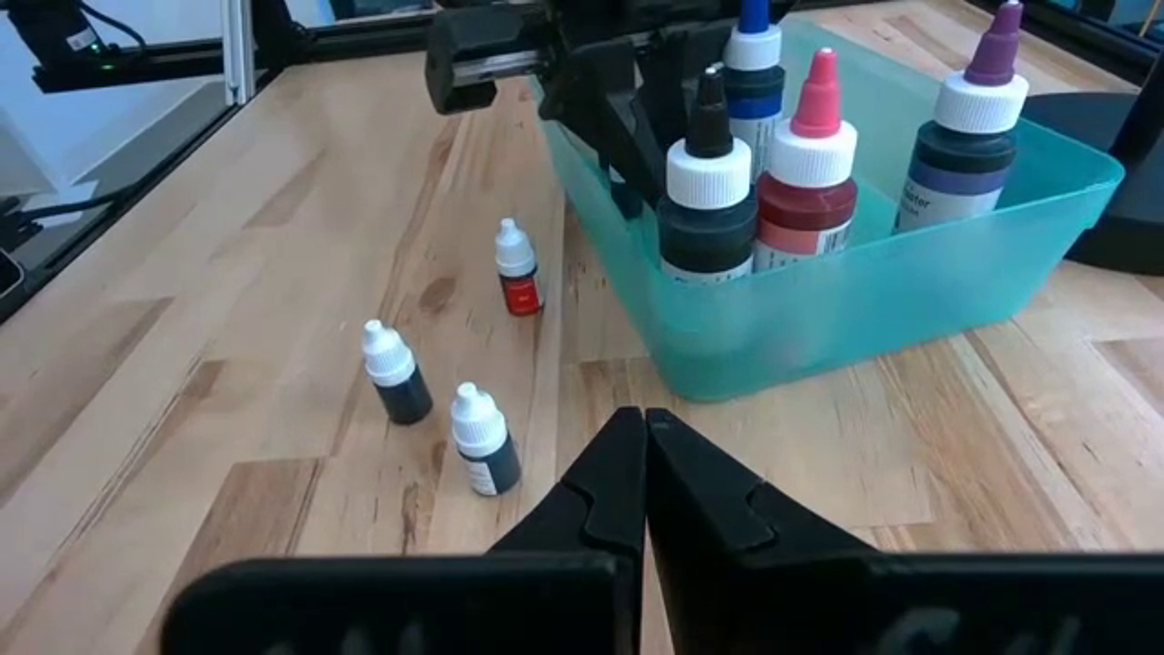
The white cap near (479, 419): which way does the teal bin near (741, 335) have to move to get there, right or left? Left.
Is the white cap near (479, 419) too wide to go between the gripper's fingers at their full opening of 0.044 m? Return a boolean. False
